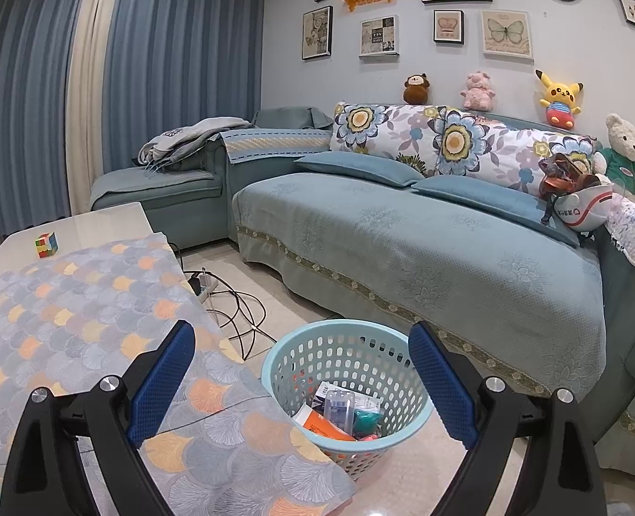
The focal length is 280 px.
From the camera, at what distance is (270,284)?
4.098ft

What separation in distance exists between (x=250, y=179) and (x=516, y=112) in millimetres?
1392

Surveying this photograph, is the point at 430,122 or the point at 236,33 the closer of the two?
the point at 430,122

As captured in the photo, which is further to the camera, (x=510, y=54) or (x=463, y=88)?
(x=463, y=88)

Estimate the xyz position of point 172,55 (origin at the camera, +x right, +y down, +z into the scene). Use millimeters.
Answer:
(-1203, -1706, 1694)

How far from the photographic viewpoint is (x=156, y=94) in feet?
5.748

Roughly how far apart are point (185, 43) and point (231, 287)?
7.109 feet

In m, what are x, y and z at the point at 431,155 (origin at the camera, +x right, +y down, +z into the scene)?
(0.525, -0.461, 1.161)

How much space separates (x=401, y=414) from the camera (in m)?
0.444

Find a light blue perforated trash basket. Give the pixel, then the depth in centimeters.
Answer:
(351, 356), 53.3 centimeters

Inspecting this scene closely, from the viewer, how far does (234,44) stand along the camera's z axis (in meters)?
2.016

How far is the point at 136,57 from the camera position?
150.2 centimetres

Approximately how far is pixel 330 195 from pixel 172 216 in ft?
2.741

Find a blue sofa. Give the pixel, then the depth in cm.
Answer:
[420,237], 71.6 cm

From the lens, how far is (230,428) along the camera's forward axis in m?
0.234

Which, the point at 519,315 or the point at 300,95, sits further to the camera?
the point at 300,95

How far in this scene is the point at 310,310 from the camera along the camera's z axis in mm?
1090

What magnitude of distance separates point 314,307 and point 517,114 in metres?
1.340

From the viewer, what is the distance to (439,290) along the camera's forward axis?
67.0 centimetres
